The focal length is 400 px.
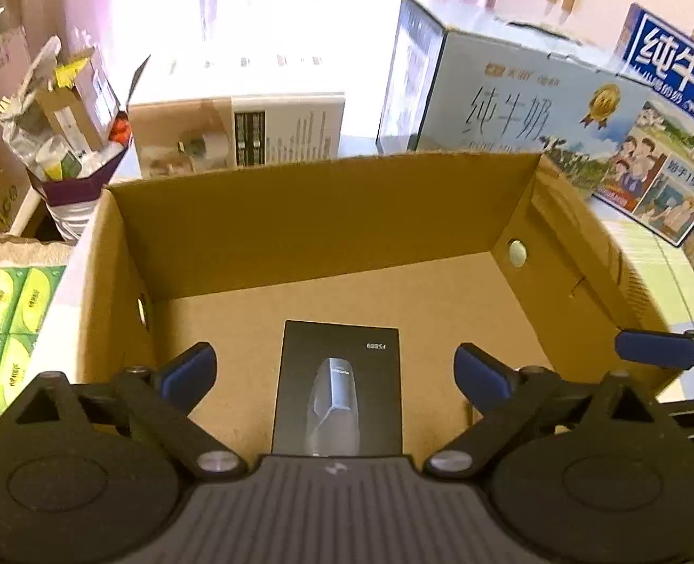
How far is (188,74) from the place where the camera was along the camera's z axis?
0.29 meters

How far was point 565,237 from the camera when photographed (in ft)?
0.92

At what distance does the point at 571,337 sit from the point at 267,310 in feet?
0.83

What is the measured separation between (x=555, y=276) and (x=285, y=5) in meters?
1.14

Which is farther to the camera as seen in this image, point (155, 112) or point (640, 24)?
point (640, 24)

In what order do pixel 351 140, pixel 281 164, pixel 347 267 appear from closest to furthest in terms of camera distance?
1. pixel 281 164
2. pixel 347 267
3. pixel 351 140

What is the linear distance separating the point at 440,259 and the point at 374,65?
3.434 ft

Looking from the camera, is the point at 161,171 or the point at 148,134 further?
the point at 161,171

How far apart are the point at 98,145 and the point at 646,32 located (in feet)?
3.27

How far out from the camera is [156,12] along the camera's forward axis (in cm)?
93.8

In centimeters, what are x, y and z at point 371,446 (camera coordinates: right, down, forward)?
(1.4, 9.8, 22.2)

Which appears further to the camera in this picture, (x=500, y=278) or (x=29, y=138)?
(x=29, y=138)

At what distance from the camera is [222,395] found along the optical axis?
10.73 inches

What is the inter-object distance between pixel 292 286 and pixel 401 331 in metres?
0.10

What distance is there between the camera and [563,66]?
10.99 inches

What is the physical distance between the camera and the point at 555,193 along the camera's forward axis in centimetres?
28.2

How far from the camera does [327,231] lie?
0.965 feet

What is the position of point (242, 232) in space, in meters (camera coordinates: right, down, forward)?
(-0.073, -0.034, 0.268)

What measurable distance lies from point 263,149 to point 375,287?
15.3cm

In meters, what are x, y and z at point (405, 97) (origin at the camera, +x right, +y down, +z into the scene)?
(0.056, -0.175, 0.348)

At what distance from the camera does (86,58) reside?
629mm

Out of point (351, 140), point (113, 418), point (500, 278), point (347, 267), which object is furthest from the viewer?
point (351, 140)

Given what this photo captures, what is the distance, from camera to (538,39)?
0.938 ft
